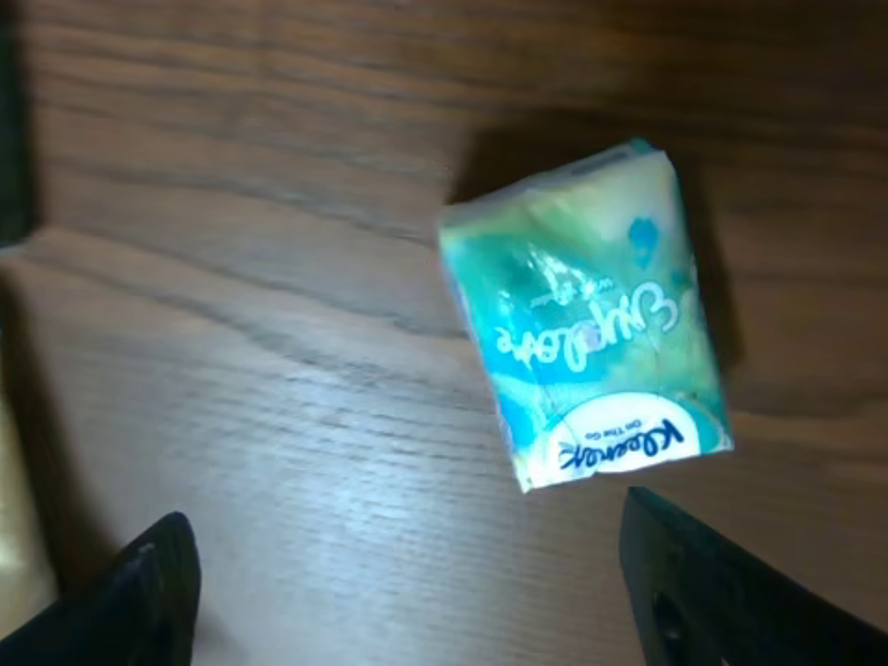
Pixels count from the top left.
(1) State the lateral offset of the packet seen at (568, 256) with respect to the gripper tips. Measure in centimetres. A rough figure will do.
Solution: Right 4 centimetres
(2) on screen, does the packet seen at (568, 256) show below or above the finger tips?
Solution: Above
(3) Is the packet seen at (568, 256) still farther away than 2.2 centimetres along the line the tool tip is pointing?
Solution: Yes
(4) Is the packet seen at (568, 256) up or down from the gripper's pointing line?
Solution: Up
